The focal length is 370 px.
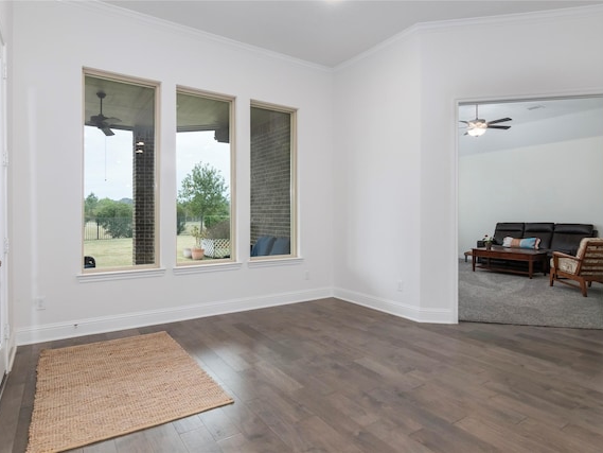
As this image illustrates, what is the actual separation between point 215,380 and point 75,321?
1754mm

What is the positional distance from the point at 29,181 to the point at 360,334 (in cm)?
331

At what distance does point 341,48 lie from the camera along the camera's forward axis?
4590 mm

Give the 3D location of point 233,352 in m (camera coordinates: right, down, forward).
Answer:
(-0.56, 1.05, 3.10)

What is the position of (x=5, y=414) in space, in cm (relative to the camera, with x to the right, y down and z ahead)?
(-168, 107, 208)

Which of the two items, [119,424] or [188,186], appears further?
[188,186]

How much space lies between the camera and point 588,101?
6999mm

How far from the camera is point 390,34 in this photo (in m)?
4.27

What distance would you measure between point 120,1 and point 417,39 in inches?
119

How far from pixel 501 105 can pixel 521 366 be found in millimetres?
5864

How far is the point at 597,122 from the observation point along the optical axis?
769 centimetres

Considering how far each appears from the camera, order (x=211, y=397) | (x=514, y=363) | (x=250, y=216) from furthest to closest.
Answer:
(x=250, y=216) > (x=514, y=363) > (x=211, y=397)

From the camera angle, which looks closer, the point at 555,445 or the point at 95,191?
the point at 555,445

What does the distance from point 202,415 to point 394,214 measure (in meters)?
3.06

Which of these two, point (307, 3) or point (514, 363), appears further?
point (307, 3)

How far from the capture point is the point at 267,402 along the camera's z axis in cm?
227

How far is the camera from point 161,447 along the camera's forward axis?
1824 mm

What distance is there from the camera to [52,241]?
333 centimetres

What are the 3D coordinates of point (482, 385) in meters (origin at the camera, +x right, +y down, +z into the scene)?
(1.20, 1.06, 2.53)

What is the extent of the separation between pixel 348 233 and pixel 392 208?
824 millimetres

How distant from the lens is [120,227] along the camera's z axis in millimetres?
3790

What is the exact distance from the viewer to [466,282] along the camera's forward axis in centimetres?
670

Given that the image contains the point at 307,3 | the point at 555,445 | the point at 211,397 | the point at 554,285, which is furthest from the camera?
the point at 554,285
